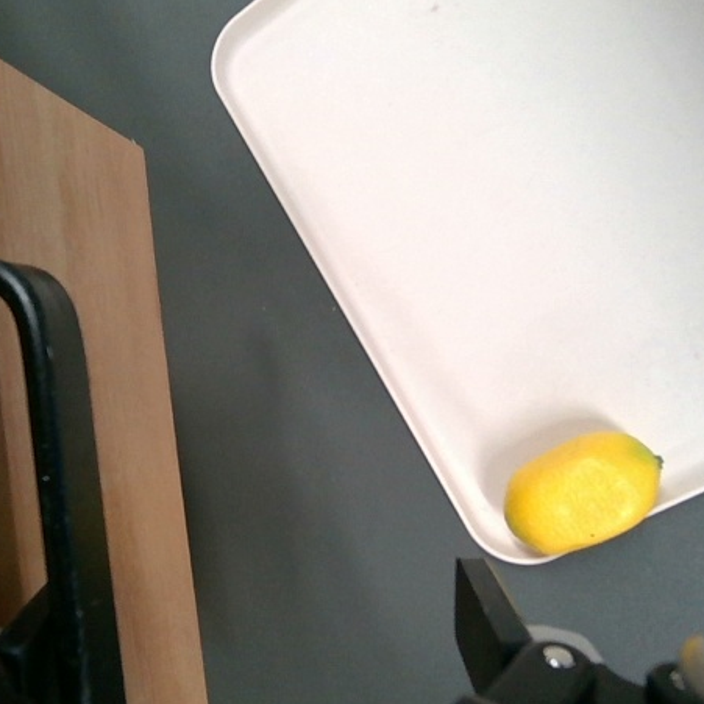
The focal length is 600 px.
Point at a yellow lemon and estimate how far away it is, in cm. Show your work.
Pixel: (583, 490)
Edges: (511, 528), (656, 456)
Size in pixels = √((656 − 511)² + (528 − 456)²) = 162 px
Actual size ≈ 8.3 cm
Depth = focal length × actual size / size in pixels = 600 × 8.3 / 162 = 30.7 cm
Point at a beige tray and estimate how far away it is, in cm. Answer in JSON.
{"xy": [506, 192], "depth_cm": 35.1}
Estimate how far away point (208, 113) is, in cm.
40.2
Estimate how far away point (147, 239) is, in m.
0.246
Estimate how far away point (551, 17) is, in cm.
34.1
